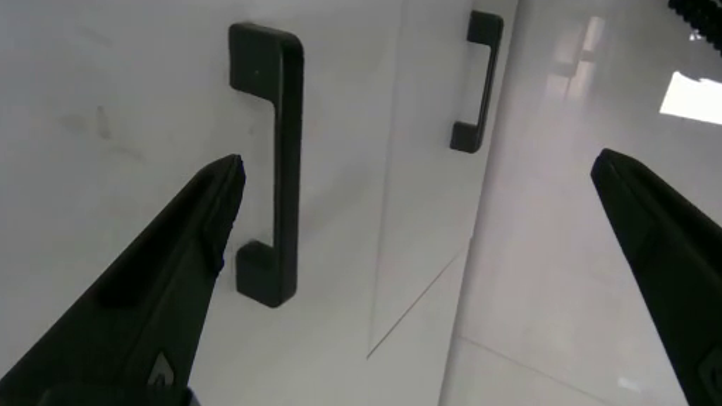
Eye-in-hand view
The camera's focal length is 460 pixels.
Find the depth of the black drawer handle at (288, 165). 15.6 cm
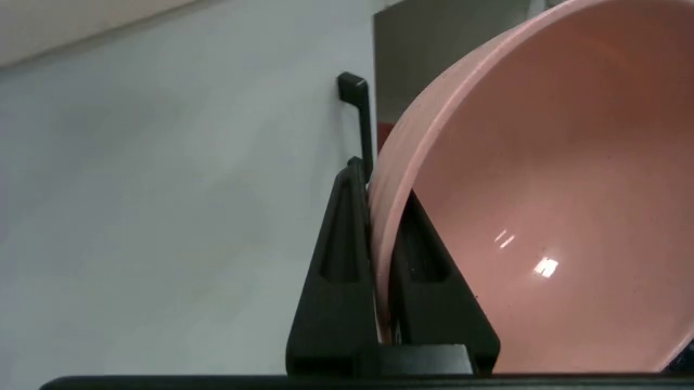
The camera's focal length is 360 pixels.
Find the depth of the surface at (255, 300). 28.2 cm
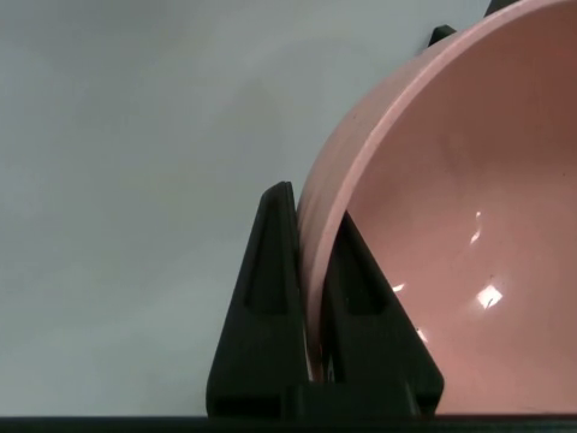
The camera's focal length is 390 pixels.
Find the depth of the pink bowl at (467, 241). 17.3 cm
